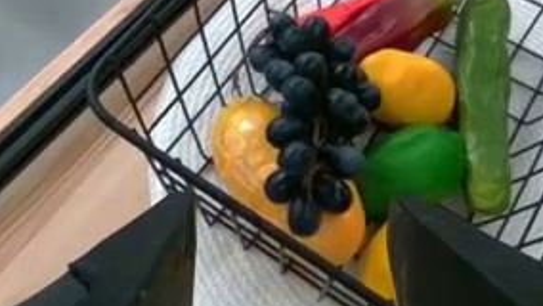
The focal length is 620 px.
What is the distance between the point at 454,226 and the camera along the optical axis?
93 mm

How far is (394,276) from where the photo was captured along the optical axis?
0.346 ft

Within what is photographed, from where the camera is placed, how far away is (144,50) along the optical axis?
0.419 metres

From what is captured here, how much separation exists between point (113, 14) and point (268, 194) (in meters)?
0.200

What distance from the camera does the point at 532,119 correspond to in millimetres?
425

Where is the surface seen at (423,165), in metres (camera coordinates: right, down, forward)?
(0.084, 0.006, 0.349)

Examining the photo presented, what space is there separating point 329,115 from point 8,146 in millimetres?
206

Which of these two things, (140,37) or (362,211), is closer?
(362,211)

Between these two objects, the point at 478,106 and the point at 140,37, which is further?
the point at 140,37

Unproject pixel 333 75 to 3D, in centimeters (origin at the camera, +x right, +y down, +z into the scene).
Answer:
(3.2, -4.1, 32.6)

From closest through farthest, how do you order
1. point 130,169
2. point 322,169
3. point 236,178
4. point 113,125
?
point 113,125
point 322,169
point 236,178
point 130,169

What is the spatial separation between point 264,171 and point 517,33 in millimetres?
238

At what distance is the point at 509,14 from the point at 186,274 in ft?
1.262

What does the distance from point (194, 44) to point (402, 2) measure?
146 millimetres

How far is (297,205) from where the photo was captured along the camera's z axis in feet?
1.016

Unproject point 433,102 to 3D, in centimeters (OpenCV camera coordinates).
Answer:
(9.6, -3.1, 37.4)

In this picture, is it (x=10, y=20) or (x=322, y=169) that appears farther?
(x=10, y=20)

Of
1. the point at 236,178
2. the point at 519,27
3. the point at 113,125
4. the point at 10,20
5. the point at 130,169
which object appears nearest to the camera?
the point at 113,125

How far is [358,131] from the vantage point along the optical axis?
1.067ft

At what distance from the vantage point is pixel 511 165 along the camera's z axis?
409mm

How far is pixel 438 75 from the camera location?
1.236 ft

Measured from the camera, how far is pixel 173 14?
0.438 m

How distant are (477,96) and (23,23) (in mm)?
1329
